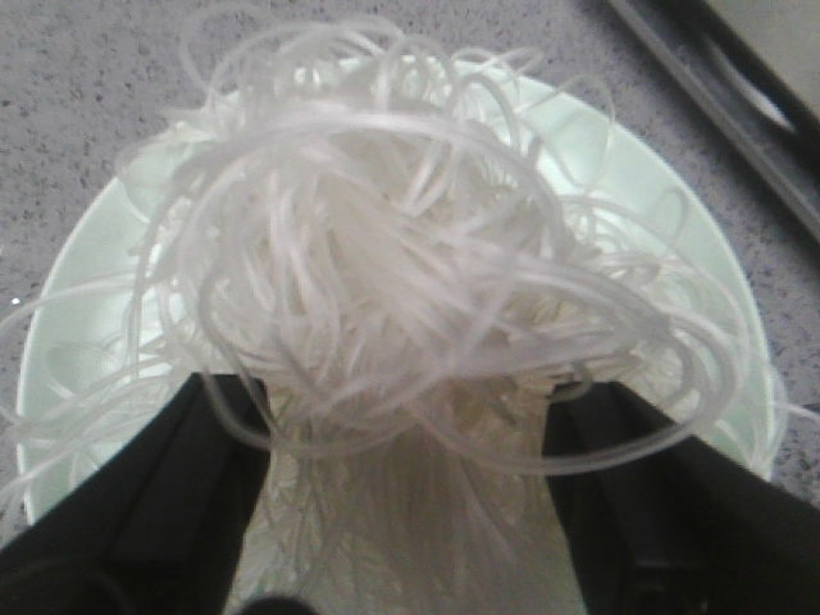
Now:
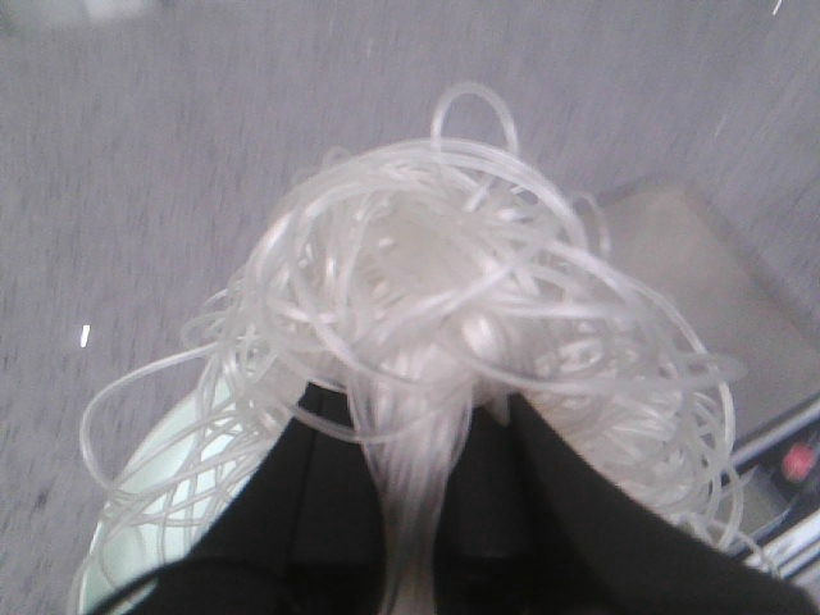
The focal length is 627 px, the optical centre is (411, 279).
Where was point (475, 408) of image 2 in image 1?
moved
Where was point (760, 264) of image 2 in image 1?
out of view
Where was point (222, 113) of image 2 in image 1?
out of view
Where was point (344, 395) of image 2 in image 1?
moved
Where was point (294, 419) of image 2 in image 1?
on the gripper
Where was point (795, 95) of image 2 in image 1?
out of view
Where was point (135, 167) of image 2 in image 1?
out of view
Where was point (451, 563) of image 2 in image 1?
on the gripper
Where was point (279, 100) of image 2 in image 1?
out of view
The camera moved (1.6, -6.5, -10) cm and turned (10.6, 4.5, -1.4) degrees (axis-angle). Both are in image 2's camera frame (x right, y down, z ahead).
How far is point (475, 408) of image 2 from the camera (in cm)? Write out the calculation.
Match in image 1: it moved, so can't triangulate
Depth ≈ 10.4 cm
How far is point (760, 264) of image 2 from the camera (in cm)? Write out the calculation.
Match in image 1: out of view, so can't triangulate
Depth ≈ 38.7 cm
